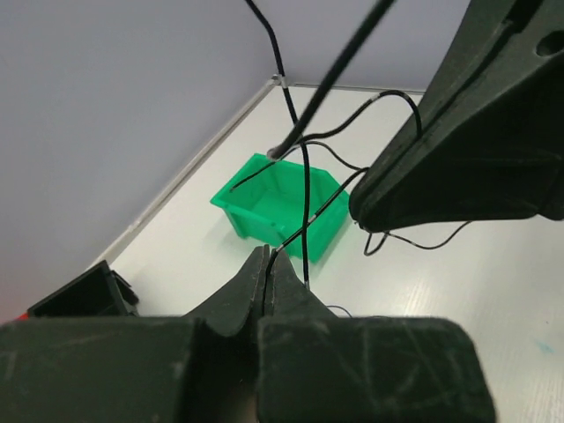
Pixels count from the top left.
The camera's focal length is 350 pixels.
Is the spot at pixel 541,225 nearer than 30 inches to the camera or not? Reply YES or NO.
YES.
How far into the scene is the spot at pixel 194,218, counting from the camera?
Roughly 24.9 inches.
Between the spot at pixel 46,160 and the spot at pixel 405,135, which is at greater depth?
The spot at pixel 46,160.
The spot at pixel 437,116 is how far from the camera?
Roughly 4.9 inches.
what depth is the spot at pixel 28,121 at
Roughly 19.4 inches.
